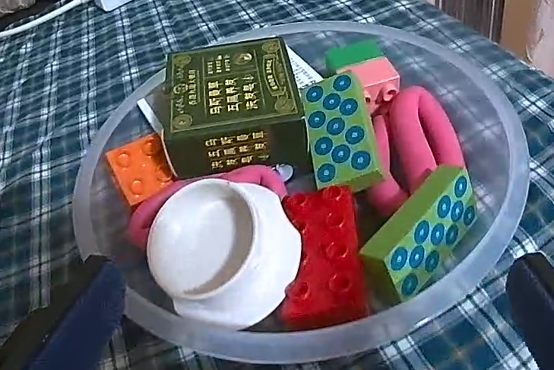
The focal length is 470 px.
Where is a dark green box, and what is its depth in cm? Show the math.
Position in the image: (232, 113)
Edge pixels: (160, 121), (303, 103)
Size in the image = √((303 - 160)² + (121 - 103)²) = 144 px
Physical size ≈ 6.7 cm
Distance from the camera = focal length × physical size / size in the image = 470 × 6.7 / 144 = 21.9 cm
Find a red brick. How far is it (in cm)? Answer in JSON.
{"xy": [327, 253], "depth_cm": 17.8}
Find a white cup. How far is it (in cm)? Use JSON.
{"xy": [225, 253], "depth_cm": 17.1}
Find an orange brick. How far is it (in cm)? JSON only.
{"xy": [141, 170], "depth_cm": 22.6}
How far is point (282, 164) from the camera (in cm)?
22.7
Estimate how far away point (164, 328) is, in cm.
14.9
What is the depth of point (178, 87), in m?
0.22
